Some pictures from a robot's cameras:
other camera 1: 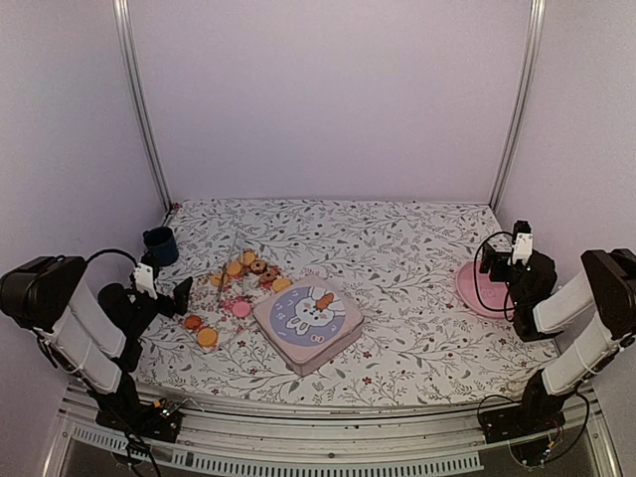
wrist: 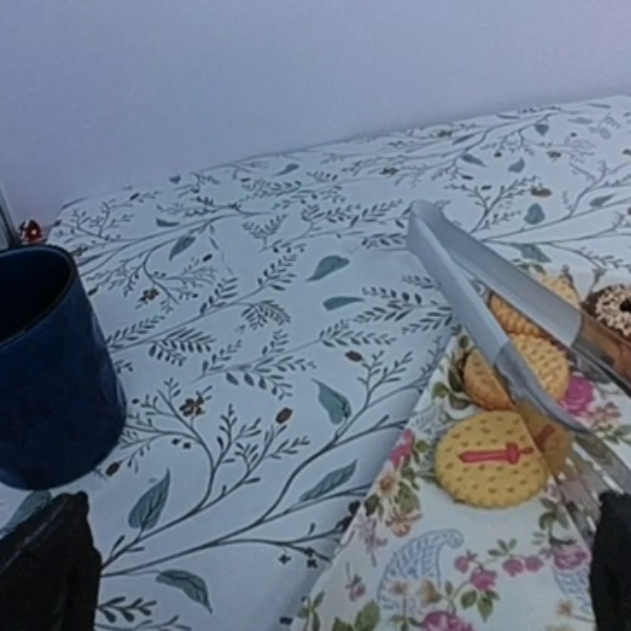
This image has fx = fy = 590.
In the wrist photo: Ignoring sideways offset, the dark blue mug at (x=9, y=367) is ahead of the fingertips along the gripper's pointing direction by nine centimetres.
